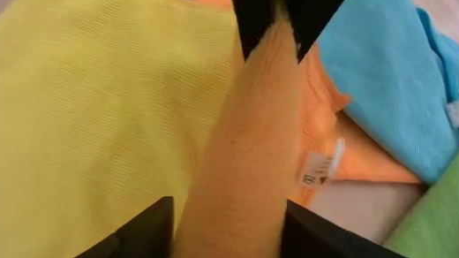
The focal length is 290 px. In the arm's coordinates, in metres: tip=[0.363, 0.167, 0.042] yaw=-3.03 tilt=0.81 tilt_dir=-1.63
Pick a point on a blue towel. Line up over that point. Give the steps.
Blue towel: pixel (405, 71)
Spot straight below the gripper: (230, 206)
Error right in the image ≈ 0.149 m
Error up in the image ≈ 0.121 m
Image right, in the arm's axes = (cos(yaw), sin(yaw)) = (cos(-3.03), sin(-3.03)) = (-0.994, -0.111)
Image up, in the arm's axes = (-sin(yaw), cos(yaw)) = (0.111, -0.994)
Move = error right × image right + error up × image up = 0.149 × (-0.994, -0.111) + 0.121 × (0.111, -0.994) = (-0.135, -0.137) m
New position = tip + move = (0.363, 0.167) + (-0.135, -0.137) = (0.228, 0.030) m
Length of the move = √((-0.135)² + (-0.137)²) = 0.192 m
Lined up to begin with (within 0.02 m)? 0.192 ≥ 0.02, so no
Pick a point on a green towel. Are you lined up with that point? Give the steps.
Green towel: pixel (438, 237)
Spot straight below the gripper: (230, 206)
Error right in the image ≈ 0.152 m
Error up in the image ≈ 0.002 m
Image right, in the arm's axes = (cos(yaw), sin(yaw)) = (cos(-3.03), sin(-3.03)) = (-0.994, -0.111)
Image up, in the arm's axes = (-sin(yaw), cos(yaw)) = (0.111, -0.994)
Move = error right × image right + error up × image up = 0.152 × (-0.994, -0.111) + 0.002 × (0.111, -0.994) = (-0.151, -0.019) m
New position = tip + move = (0.363, 0.167) + (-0.151, -0.019) = (0.212, 0.148) m
Length of the move = √((-0.151)² + (-0.019)²) = 0.152 m
Lined up (within 0.02 m)? 0.152 ≥ 0.02, so no
